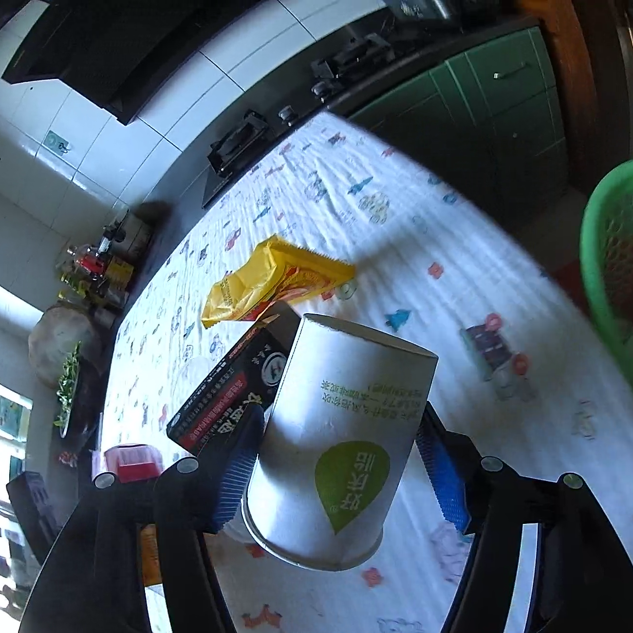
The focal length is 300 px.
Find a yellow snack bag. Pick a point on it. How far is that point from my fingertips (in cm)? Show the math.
Where the fingertips would meet: at (338, 414), depth: about 12.9 cm
Yellow snack bag: at (279, 278), depth: about 18.7 cm
Ahead = object depth - fingertip depth = 18.7 - 12.9 = 5.8 cm
Right of the fingertips: about -3.7 cm
Down from the fingertips: about -7.0 cm
Distance = sqrt(ahead^2 + right^2 + down^2) = sqrt(5.8^2 + (-3.7)^2 + (-7.0)^2) = 9.8 cm
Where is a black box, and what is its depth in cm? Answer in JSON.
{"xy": [235, 385], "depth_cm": 19.7}
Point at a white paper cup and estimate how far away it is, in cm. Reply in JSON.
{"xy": [343, 429], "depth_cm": 8.5}
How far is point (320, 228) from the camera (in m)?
0.294
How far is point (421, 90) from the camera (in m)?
0.503
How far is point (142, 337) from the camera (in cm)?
51.0
